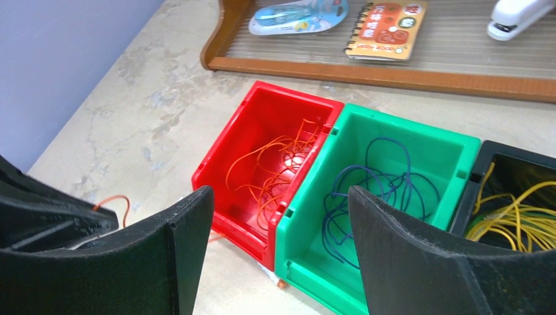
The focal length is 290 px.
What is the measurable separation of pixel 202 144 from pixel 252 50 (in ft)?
0.587

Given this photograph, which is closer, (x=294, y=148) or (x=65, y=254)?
(x=65, y=254)

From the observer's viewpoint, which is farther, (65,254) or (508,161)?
(508,161)

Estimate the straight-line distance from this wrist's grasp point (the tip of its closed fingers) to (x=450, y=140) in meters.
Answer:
0.166

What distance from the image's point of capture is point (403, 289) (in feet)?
0.269

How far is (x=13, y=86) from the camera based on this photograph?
0.568 metres

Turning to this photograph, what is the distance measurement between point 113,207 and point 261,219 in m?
0.267

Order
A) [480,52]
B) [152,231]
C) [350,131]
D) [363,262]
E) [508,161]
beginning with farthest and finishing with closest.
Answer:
[480,52], [350,131], [508,161], [363,262], [152,231]

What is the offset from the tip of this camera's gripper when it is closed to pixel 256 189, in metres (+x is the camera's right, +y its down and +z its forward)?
(-0.033, 0.021, 0.219)

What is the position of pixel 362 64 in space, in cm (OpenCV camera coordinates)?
(10.9, -13.4, 39.1)

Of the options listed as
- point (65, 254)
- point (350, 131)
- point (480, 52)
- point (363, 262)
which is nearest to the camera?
point (65, 254)

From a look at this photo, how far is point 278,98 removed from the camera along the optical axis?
1.088 ft

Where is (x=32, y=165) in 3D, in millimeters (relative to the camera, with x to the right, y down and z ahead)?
(-562, 8, 631)

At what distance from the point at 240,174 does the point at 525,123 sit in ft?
1.049

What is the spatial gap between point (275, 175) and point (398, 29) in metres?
0.248

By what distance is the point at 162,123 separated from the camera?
0.498 metres

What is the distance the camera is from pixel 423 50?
36.5 cm

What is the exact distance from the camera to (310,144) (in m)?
0.352

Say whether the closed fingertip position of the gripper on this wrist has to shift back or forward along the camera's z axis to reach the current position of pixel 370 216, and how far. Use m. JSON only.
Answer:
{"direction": "back", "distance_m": 0.038}

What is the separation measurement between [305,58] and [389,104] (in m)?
0.145

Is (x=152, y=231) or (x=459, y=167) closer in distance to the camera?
(x=152, y=231)

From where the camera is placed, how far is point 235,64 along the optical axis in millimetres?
459

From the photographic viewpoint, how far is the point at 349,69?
37.2cm

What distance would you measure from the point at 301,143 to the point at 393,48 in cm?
16.5

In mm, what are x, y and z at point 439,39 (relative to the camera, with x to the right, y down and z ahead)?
(202, -158, 365)

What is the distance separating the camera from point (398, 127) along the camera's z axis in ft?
0.844

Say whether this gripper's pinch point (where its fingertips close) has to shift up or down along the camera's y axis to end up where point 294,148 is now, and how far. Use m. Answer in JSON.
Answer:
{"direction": "up", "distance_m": 0.032}
